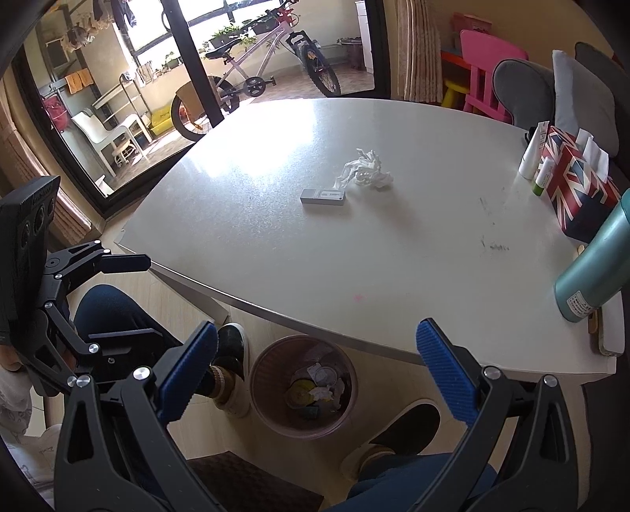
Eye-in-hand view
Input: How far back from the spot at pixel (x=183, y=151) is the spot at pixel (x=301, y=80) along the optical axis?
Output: approximately 76.5 cm
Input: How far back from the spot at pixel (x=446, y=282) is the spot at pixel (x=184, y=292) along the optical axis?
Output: approximately 34.4 cm
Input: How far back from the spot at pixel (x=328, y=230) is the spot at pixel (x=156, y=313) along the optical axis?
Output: approximately 52.7 cm
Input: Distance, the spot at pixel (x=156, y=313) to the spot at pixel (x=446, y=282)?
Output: approximately 100.1 cm
